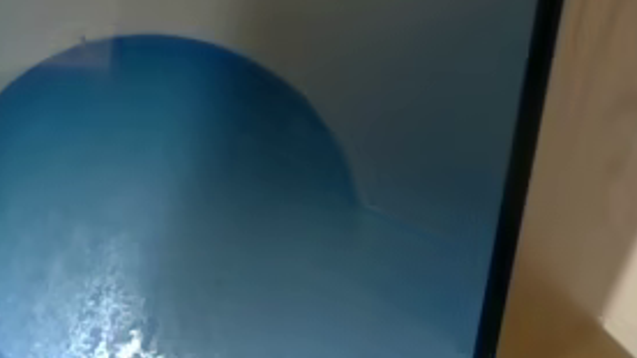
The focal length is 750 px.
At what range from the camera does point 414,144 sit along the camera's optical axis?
0.260 feet

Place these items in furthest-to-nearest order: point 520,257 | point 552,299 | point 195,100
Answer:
1. point 552,299
2. point 520,257
3. point 195,100

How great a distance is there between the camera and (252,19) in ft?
0.234

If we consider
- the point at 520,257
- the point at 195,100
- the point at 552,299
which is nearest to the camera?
the point at 195,100

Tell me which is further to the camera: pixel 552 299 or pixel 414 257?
pixel 552 299

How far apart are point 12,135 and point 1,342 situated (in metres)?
0.025

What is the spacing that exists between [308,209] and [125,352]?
1.03 inches

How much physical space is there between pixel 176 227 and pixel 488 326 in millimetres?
36

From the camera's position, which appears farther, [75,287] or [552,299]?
[552,299]

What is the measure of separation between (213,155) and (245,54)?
1.1cm

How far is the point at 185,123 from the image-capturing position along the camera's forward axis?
74 mm

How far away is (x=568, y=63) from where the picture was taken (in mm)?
423

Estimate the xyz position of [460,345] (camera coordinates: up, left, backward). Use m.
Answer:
(-0.018, -0.015, -0.088)

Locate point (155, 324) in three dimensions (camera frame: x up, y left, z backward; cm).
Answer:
(-1.6, 1.8, -8.1)

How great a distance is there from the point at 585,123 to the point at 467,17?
44.8 cm

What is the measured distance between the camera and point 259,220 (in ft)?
0.258

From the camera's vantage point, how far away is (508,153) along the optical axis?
8.1 centimetres

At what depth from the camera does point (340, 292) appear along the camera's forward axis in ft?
0.273

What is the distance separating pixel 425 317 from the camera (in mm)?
86

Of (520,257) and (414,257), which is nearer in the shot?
(414,257)

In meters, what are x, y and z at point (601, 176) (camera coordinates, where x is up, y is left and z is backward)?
(0.002, -0.198, -0.592)

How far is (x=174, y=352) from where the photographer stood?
0.083 meters

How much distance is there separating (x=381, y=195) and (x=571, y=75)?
1.254 feet
